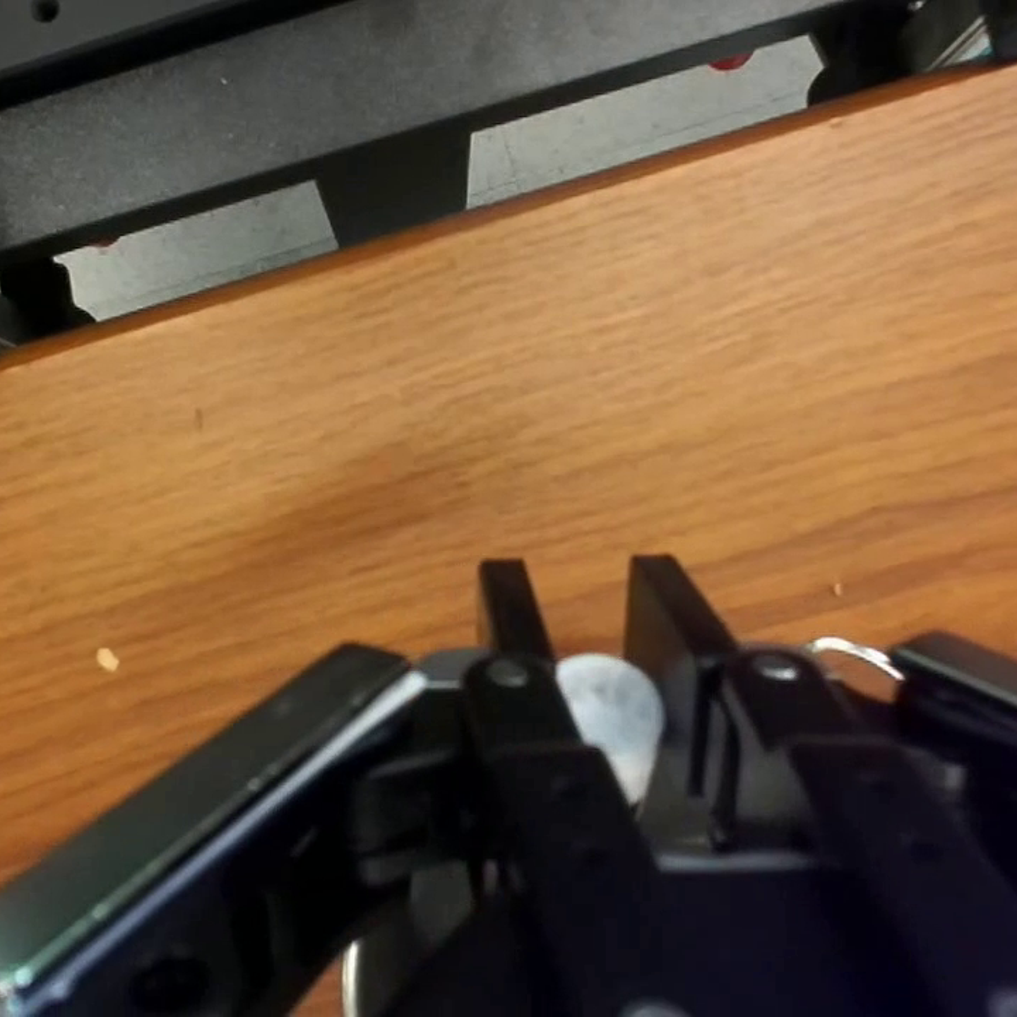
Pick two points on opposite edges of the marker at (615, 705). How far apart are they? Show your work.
True size ≈ 2.0 cm
Endpoints: (589, 652), (652, 779)
Size in pixels = √((652 − 589)² + (779 − 652)²) = 142 px
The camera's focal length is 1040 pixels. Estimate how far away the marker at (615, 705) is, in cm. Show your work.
Distance from the camera = focal length × true size / size in pixels = 1040 × 2.0 / 142 = 14.6 cm
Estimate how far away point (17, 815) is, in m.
0.23
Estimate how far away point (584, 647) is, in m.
0.23
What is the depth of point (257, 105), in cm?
24.9
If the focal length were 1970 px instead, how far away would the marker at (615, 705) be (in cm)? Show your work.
Distance from the camera = focal length × true size / size in pixels = 1970 × 2.0 / 142 = 27.7 cm
